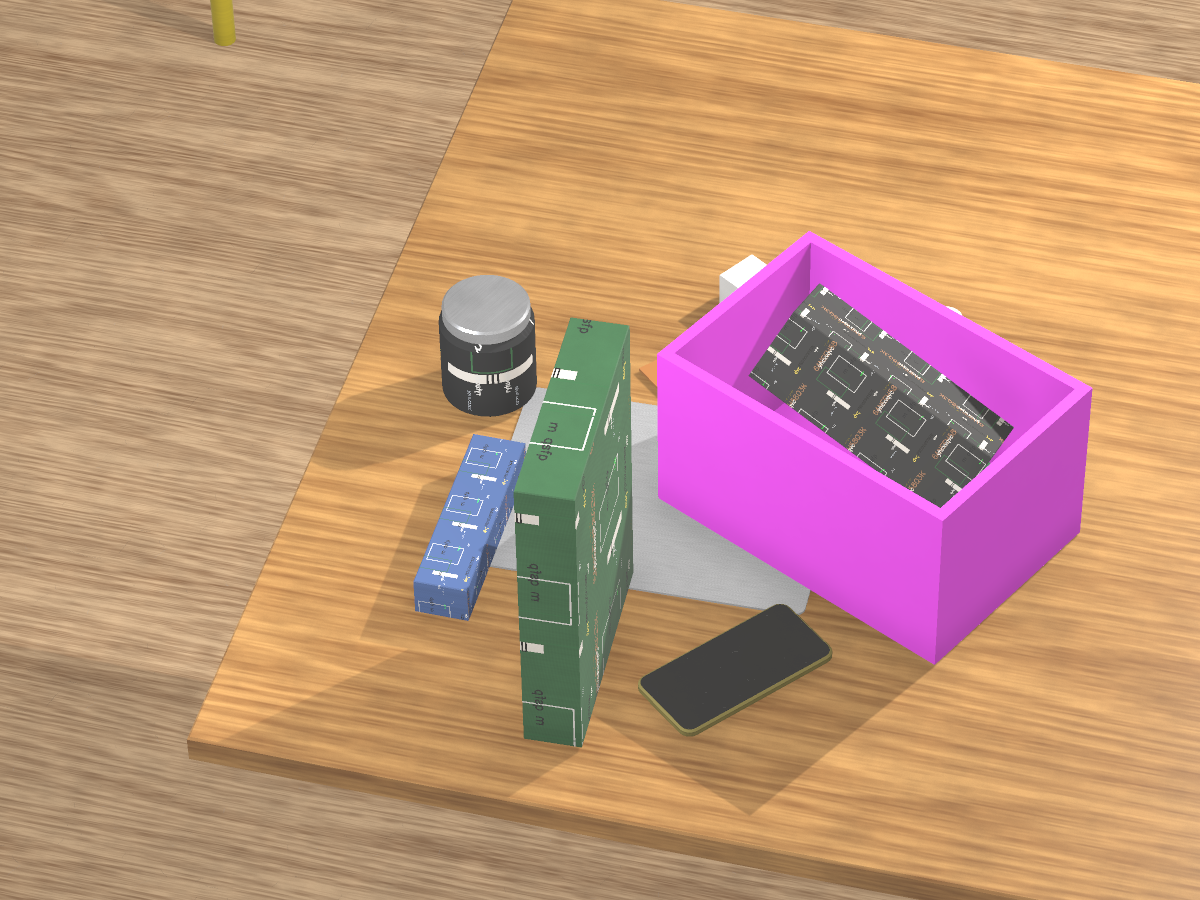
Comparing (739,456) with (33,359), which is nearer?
(739,456)

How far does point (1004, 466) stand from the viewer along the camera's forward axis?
3.584 meters

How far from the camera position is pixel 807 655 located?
365.9 cm

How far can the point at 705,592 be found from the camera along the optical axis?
372.3 cm

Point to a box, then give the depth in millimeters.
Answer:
[879,399], 3650 millimeters

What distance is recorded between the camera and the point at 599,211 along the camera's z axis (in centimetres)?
406.9

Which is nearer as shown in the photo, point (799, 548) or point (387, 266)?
point (799, 548)

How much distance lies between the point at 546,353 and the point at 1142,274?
21.44 inches

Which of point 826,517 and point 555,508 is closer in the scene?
point 555,508

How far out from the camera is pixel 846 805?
3.557 meters

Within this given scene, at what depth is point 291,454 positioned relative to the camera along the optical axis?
16.697 ft

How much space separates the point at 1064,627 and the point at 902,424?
0.726 ft

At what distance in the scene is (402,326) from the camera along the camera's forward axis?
13.005 ft

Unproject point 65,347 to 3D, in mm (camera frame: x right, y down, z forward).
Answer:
(-629, -121, 5222)

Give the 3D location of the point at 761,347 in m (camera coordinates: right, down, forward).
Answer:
(0.138, -0.088, 3.798)

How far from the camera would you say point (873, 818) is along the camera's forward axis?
11.636 ft

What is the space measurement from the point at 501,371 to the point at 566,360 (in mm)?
328

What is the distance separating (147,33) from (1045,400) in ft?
7.291
